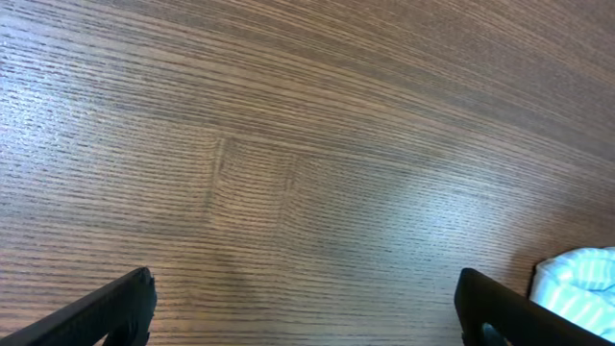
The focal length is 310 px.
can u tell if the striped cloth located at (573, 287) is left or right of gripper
right
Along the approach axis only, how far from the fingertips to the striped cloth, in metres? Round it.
0.09
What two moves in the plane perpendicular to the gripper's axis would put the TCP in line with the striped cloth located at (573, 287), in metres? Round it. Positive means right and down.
[0.19, 0.10]
